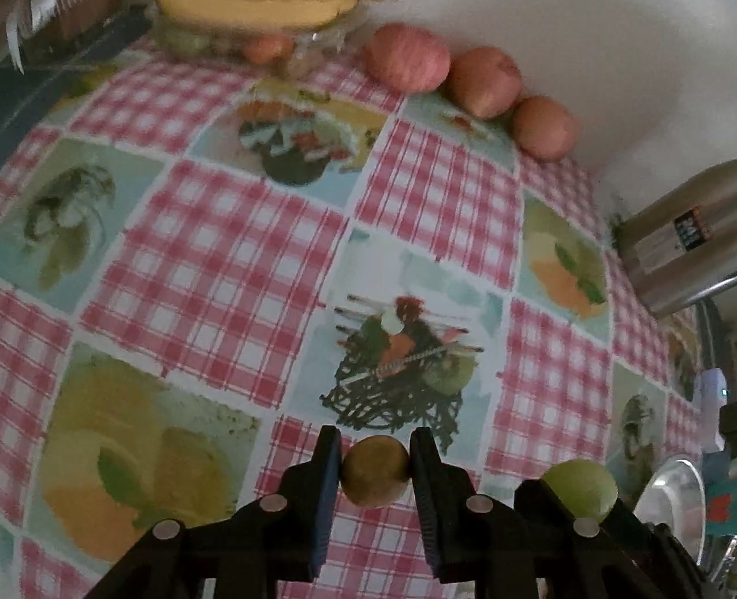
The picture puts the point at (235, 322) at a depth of 0.170 m.
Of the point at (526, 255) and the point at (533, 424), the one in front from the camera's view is the point at (533, 424).
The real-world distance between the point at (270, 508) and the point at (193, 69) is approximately 0.320 m.
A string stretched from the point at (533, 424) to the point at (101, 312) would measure 0.265 m.
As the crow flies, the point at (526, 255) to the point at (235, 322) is 0.209 m.
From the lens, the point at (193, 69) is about 0.229 m away.
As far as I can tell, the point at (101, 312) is 0.148 m from the camera.
